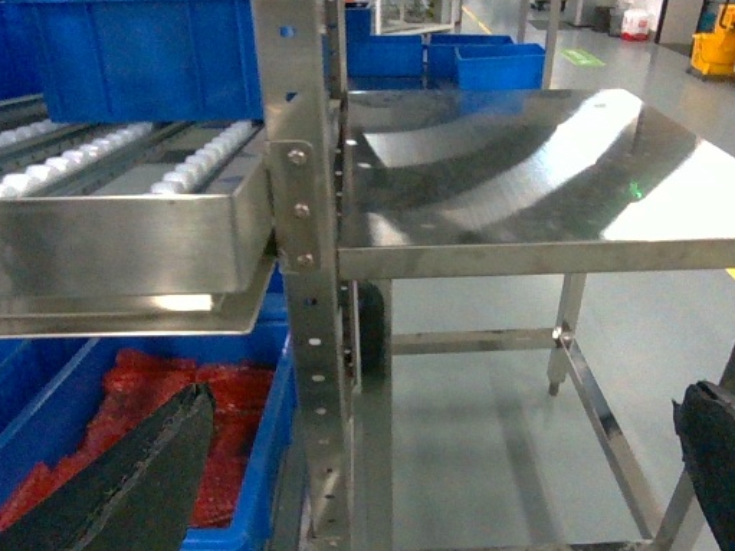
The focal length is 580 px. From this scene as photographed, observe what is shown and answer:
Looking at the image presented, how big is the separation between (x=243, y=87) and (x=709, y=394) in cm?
79.3

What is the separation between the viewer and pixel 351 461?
2.376 feet

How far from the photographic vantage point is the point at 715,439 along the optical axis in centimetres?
8.8

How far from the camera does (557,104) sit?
1.01 meters

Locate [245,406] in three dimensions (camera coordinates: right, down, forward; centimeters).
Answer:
(-20.2, 21.7, 96.8)

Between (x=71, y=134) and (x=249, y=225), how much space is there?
62.6cm

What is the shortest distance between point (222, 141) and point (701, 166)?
2.024ft

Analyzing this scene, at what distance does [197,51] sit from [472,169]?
0.40m

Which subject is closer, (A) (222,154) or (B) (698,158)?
(A) (222,154)

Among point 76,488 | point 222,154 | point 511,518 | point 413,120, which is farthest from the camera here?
point 511,518

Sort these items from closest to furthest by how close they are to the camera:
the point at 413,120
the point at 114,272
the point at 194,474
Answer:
1. the point at 194,474
2. the point at 114,272
3. the point at 413,120

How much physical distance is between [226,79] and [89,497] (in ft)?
2.62

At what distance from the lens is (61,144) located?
0.86 metres

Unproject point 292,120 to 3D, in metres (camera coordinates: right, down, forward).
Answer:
(-0.060, -0.125, 0.463)

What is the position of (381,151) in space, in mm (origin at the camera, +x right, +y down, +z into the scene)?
(21, -177, 822)

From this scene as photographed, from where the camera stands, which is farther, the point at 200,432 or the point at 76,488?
the point at 200,432

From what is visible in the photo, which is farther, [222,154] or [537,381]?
[537,381]

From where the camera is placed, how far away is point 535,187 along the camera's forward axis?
70.2cm

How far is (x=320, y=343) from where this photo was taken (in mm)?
589

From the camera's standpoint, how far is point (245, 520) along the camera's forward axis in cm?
63.7

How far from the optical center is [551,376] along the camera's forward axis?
1.50m

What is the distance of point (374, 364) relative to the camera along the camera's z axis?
0.68 m

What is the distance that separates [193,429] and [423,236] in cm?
51.6
